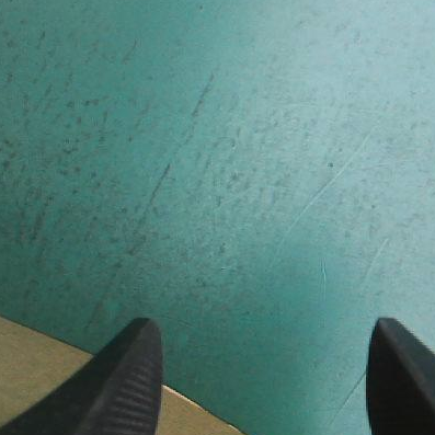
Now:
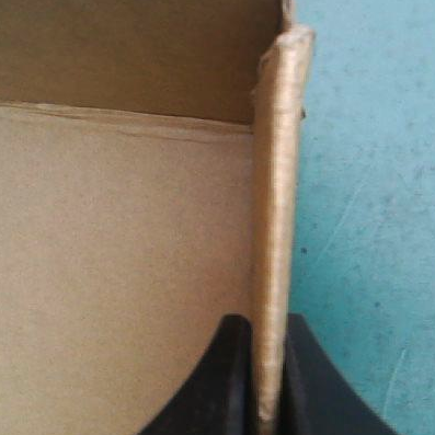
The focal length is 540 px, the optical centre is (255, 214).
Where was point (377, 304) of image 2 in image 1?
[374, 205]
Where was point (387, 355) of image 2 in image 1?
[375, 240]
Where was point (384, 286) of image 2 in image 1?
[380, 195]
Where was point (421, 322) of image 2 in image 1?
[400, 222]
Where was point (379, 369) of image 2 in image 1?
[369, 248]
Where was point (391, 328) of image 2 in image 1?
[381, 222]
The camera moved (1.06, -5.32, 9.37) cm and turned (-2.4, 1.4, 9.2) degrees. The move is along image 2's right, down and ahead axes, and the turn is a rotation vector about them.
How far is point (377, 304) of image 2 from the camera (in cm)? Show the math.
Match in image 1: (374, 205)
Lens distortion: small
Corrected for the turn = (374, 205) rotated by (2.4, -1.4, -9.2) degrees = (356, 165)
Parallax in y = 165 - 304 = -139 px
Pixels from centre = 165 - 214 = -49 px
Depth = (focal length × move down - pixels from centre × move ahead) / parallax = (540 × (-5.32) - (-49) × 9.37) / (-139) = (-2872.8 - (-459.13)) / (-139) = -2413.67 / (-139) = 17.4 cm
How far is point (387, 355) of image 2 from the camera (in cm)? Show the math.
Match in image 1: (375, 240)
Lens distortion: small
Corrected for the turn = (375, 240) rotated by (2.4, -1.4, -9.2) degrees = (362, 199)
Parallax in y = 199 - 355 = -156 px
Pixels from centre = 199 - 214 = -15 px
Depth = (focal length × move down - pixels from centre × move ahead) / parallax = (540 × (-5.32) - (-15) × 9.37) / (-156) = (-2872.8 - (-140.55)) / (-156) = -2732.25 / (-156) = 17.5 cm
